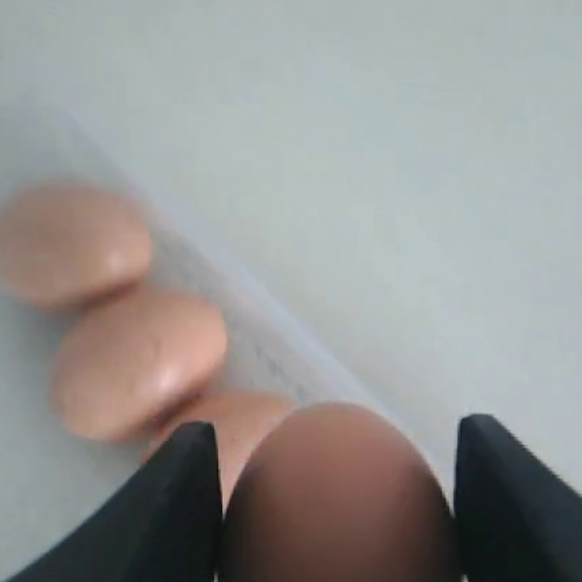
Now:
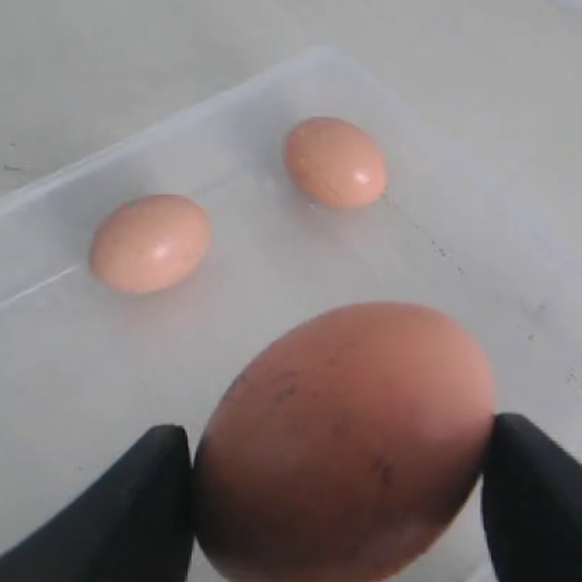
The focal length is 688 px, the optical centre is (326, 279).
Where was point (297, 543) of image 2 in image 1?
moved
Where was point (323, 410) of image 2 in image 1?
moved
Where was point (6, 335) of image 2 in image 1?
out of view
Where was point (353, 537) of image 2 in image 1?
moved
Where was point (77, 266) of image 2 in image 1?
out of view
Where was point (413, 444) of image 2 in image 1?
moved
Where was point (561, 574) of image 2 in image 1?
on the gripper
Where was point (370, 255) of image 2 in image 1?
hidden
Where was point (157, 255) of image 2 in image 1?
out of view
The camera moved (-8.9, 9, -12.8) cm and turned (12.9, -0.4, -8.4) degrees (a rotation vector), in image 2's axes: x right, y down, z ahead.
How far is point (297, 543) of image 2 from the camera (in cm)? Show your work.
In image 1: it moved, so can't triangulate
Depth by eye ≈ 9.9 cm
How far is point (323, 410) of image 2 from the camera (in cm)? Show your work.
In image 1: it moved, so can't triangulate
Depth by eye ≈ 10.1 cm
